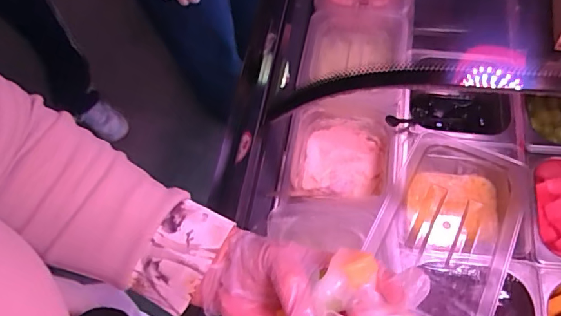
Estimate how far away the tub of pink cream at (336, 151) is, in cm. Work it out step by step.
Edges: (287, 146), (398, 146)
Real size ~ 16.5 cm
Apparent size = 398 - 287 = 111 px
Focal length ~ 460 px
Distance from the camera = focal length * real size / apparent size = 460 * 16.5 / 111 = 68.4 cm
